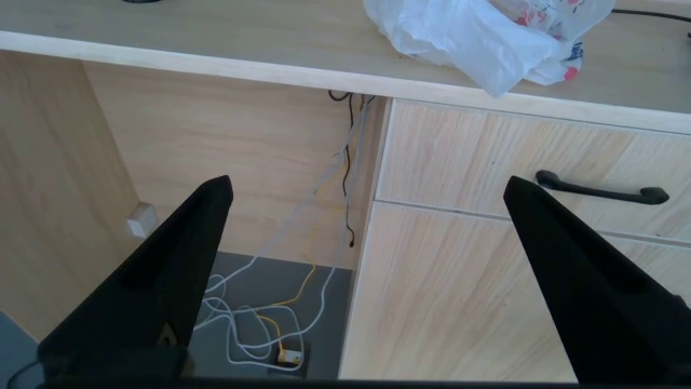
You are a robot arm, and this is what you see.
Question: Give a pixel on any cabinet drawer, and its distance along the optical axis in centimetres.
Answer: (487,151), 31.1cm

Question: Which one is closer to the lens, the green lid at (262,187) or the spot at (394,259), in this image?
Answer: Not in view.

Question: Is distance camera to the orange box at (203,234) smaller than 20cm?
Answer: Orange box not visible.

